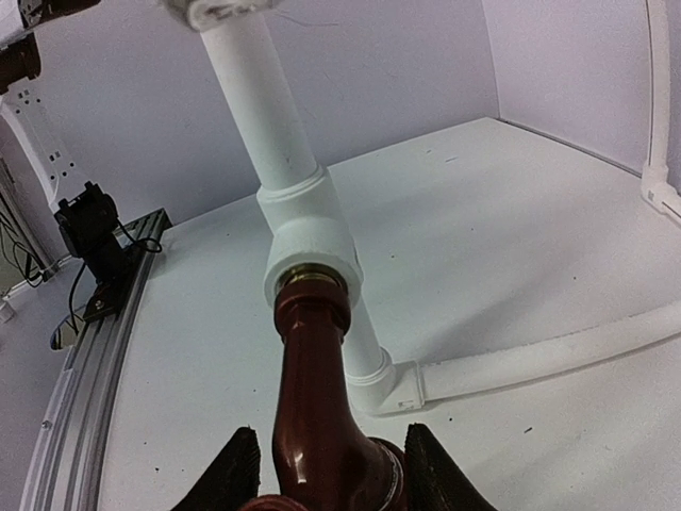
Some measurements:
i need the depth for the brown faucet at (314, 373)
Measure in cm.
Around 9.5 cm.
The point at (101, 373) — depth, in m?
Maybe 0.344 m.
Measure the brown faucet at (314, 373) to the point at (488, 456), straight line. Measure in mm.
My estimate is 172 mm.
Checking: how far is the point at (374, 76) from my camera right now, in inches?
25.1 in, roughly.
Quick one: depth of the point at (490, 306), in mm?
The point at (490, 306) sits about 298 mm away.
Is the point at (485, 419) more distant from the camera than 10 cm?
Yes.
